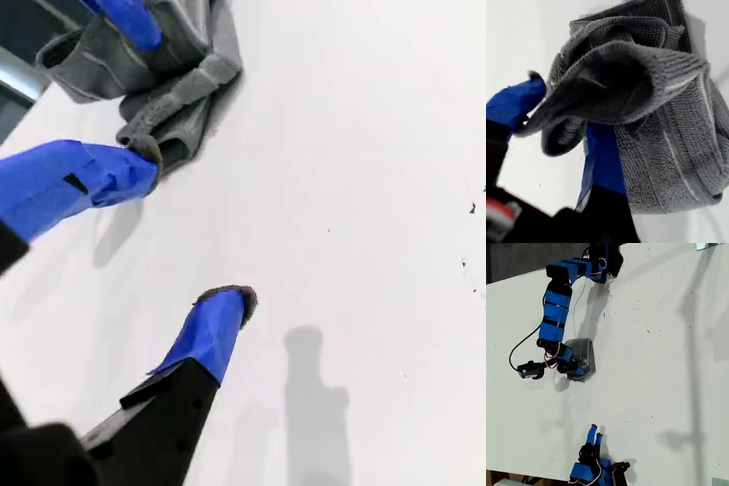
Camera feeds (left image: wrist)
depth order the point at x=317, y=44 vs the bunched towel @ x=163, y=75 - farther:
bunched towel @ x=163, y=75
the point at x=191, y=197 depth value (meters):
0.251
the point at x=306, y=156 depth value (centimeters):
19.8
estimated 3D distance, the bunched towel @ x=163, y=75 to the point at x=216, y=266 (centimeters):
13.1
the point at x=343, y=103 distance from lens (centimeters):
19.3
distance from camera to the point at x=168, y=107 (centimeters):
26.8
